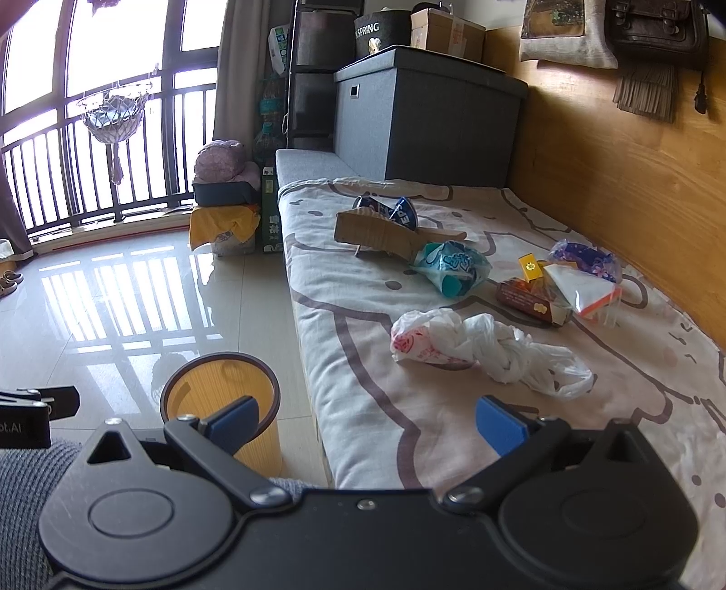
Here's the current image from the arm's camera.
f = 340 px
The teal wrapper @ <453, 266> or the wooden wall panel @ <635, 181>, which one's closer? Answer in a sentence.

Of the two, the wooden wall panel @ <635, 181> and the teal wrapper @ <453, 266>, the one nearest the camera is the teal wrapper.

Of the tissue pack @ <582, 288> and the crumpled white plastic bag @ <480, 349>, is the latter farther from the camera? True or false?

false

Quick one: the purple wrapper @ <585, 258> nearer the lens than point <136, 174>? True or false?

true

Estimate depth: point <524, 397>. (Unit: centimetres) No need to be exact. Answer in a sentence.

Seen from the camera, point <524, 397> lies at a depth of 26 centimetres.

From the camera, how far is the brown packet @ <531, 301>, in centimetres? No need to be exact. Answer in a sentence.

In this image, the depth of the brown packet @ <531, 301> is roughly 35 centimetres.

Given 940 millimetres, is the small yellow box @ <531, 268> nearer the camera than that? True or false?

true

